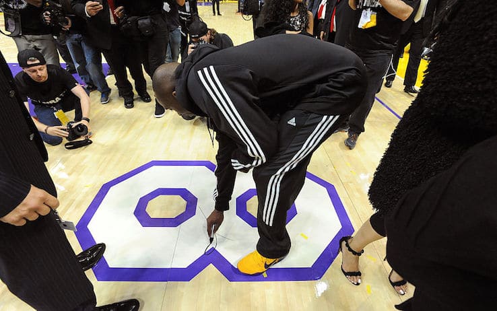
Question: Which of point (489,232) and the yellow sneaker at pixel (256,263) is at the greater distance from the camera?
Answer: The yellow sneaker at pixel (256,263).

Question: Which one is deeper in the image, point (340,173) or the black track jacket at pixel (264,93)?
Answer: Point (340,173).

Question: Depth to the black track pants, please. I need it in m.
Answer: 1.49 m.

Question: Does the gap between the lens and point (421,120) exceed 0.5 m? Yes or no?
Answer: Yes.

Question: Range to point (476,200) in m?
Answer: 0.66 m.

